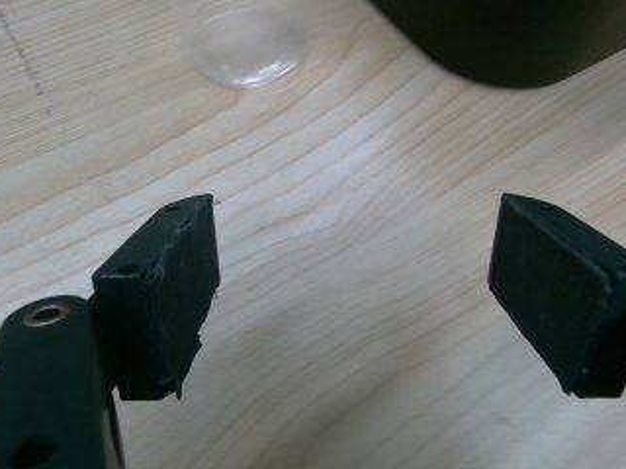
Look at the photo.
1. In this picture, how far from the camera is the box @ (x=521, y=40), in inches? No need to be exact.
6
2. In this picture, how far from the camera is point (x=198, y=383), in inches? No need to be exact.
5
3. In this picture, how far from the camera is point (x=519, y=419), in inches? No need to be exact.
4
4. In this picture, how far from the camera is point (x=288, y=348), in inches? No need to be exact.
5
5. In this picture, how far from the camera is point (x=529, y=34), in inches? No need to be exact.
6
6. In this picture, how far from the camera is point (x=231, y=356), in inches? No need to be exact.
5
